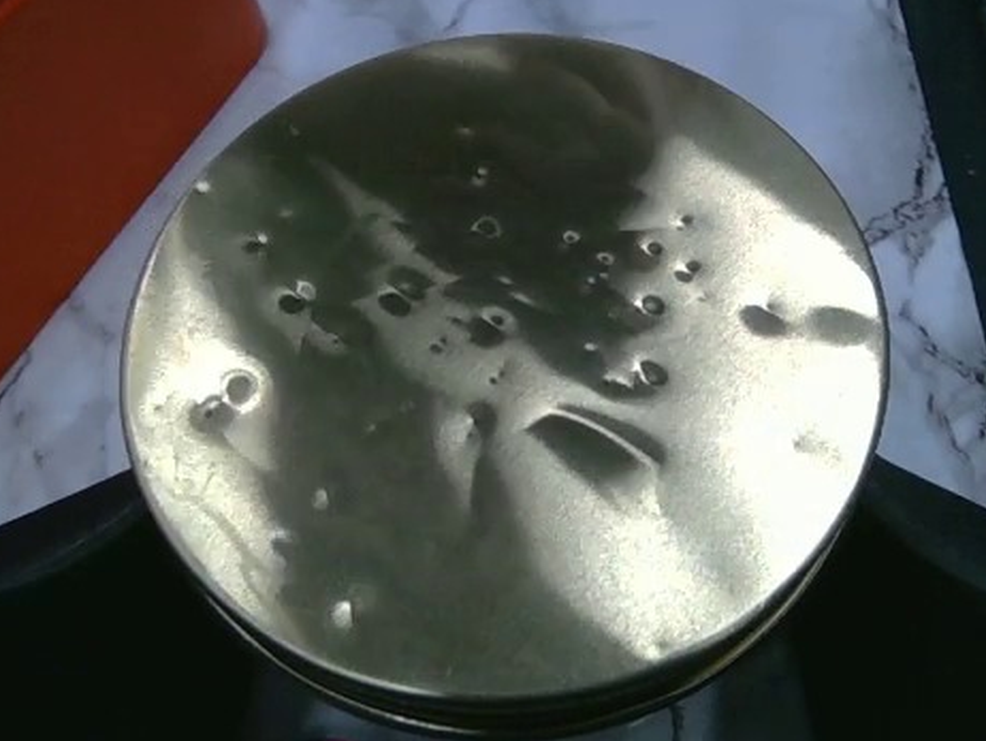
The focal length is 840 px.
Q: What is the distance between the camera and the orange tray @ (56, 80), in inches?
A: 6.0in
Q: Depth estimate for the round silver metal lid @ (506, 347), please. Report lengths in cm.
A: 8.6cm
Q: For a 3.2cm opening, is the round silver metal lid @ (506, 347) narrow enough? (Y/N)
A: N
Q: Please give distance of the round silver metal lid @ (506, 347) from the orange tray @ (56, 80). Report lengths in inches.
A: 4.7in
